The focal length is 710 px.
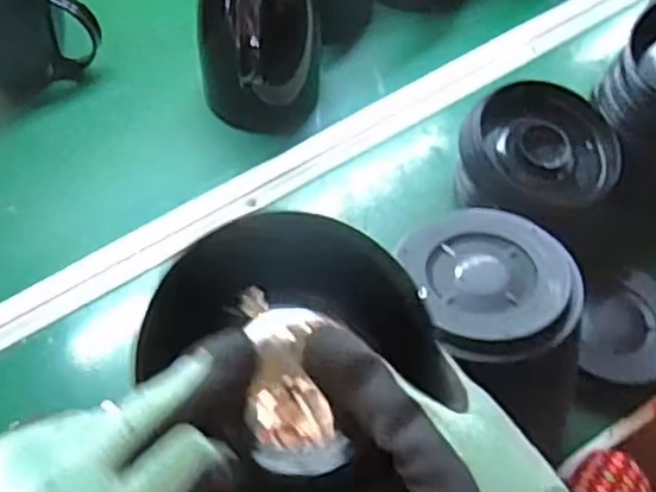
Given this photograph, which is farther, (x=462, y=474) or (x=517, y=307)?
(x=517, y=307)

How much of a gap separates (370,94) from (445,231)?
1.154 ft

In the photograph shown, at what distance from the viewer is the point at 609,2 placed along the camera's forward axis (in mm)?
847

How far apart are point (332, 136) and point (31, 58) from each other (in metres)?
0.346

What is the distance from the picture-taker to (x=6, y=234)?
0.689 meters

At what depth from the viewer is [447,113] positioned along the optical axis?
0.764 m

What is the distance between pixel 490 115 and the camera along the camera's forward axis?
0.634m

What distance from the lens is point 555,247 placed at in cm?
49.9

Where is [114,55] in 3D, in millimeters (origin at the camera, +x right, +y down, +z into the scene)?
(-248, -222, 784)

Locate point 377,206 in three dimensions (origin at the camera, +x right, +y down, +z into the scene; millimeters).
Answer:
(46, -41, 711)

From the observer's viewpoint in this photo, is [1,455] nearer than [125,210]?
Yes

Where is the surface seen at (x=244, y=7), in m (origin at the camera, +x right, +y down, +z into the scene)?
(-0.071, -0.204, 0.586)

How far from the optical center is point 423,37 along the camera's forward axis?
2.765 ft

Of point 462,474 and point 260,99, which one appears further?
point 260,99

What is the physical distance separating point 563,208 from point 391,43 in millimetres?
320

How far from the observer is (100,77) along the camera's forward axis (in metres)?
0.767

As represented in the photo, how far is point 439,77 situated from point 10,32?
0.474m

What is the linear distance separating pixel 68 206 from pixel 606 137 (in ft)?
1.674

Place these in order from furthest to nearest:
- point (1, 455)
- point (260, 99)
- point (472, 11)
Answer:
point (472, 11)
point (260, 99)
point (1, 455)

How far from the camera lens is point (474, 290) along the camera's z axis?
19.29 inches

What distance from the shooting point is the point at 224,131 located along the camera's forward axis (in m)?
0.770

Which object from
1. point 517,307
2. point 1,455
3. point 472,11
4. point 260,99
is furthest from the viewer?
point 472,11
